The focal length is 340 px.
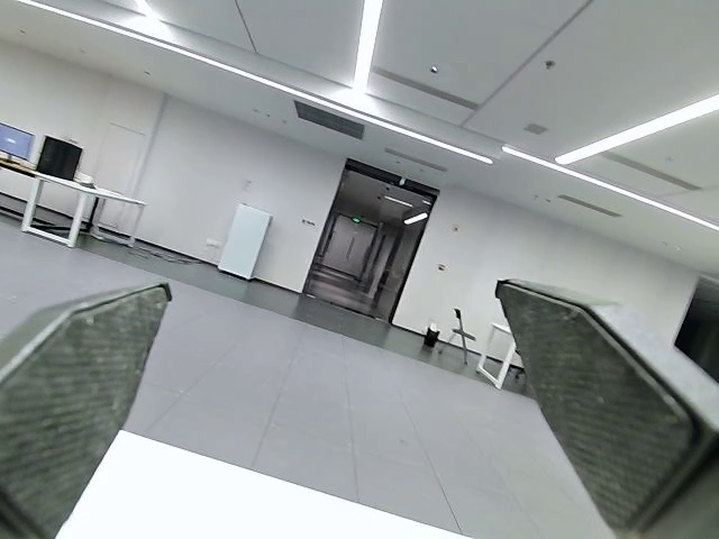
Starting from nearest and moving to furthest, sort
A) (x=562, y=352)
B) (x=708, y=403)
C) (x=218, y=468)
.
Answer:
(x=708, y=403) → (x=562, y=352) → (x=218, y=468)

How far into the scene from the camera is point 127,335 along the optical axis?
0.075m

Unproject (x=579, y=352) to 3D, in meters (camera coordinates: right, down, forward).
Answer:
(0.044, 0.014, 0.065)

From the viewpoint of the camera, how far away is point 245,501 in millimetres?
369

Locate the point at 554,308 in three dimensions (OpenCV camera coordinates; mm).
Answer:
(42, 6, 71)

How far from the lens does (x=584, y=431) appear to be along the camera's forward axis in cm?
6.5

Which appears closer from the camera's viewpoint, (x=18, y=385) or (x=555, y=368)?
(x=18, y=385)

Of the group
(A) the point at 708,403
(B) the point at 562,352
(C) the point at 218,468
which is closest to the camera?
(A) the point at 708,403

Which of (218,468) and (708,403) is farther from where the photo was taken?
(218,468)

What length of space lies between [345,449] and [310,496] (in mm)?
1666

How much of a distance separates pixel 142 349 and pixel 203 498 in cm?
36.3

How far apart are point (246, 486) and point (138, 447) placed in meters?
0.131

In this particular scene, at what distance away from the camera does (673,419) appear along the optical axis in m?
0.048

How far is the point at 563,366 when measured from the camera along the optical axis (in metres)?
0.070

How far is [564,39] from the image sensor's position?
2324 millimetres

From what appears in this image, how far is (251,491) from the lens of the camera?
15.13 inches

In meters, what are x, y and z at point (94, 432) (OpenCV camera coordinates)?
(-0.049, 0.030, 0.066)

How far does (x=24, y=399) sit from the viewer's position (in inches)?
1.98

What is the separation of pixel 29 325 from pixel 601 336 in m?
0.097

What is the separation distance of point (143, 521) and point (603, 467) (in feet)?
1.282

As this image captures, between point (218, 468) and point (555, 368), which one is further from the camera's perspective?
point (218, 468)

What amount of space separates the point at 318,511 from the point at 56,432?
41.0 centimetres

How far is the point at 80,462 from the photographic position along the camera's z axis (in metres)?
0.062
